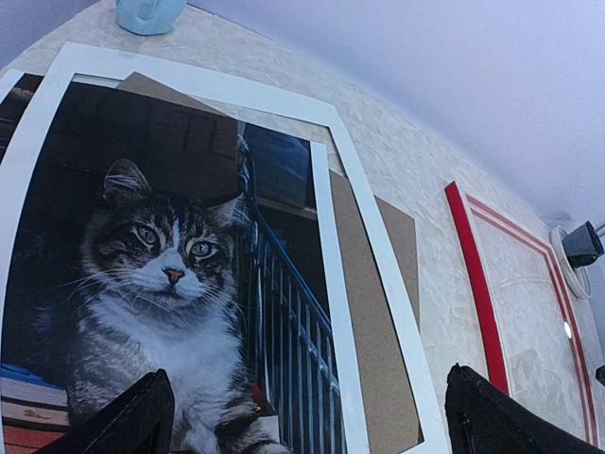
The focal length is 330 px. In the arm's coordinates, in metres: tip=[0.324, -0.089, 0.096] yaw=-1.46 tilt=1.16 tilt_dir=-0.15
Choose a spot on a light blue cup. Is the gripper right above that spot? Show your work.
Light blue cup: pixel (146, 18)
Spot straight below the gripper: (226, 410)
Error right in the picture ≈ -0.142 m
Error up in the picture ≈ 0.307 m
Picture right, in the arm's axes = (cos(yaw), sin(yaw)) = (cos(-1.46), sin(-1.46)) = (0.111, -0.994)
Picture up, in the arm's axes = (-sin(yaw), cos(yaw)) = (0.994, 0.111)
Move = error right * picture right + error up * picture up = -0.142 * (0.111, -0.994) + 0.307 * (0.994, 0.111) = (0.289, 0.175) m
Goal = tip + move = (0.324, -0.089) + (0.289, 0.175) = (0.613, 0.086) m
Distance to move = sqrt(0.289^2 + 0.175^2) = 0.338 m
Lined up (within 0.02 m)? 0.338 >= 0.02, so no
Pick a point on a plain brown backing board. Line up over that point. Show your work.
Plain brown backing board: pixel (391, 416)
Spot straight below the gripper: (226, 410)
Error right in the picture ≈ 0.114 m
Error up in the picture ≈ -0.002 m
Picture right, in the arm's axes = (cos(yaw), sin(yaw)) = (cos(-1.46), sin(-1.46)) = (0.111, -0.994)
Picture up, in the arm's axes = (-sin(yaw), cos(yaw)) = (0.994, 0.111)
Move = error right * picture right + error up * picture up = 0.114 * (0.111, -0.994) + (-0.002) * (0.994, 0.111) = (0.011, -0.114) m
Goal = tip + move = (0.324, -0.089) + (0.011, -0.114) = (0.335, -0.203) m
Distance to move = sqrt(0.011^2 + (-0.114)^2) = 0.115 m
Lined up already (within 0.02 m)? 0.115 >= 0.02, so no
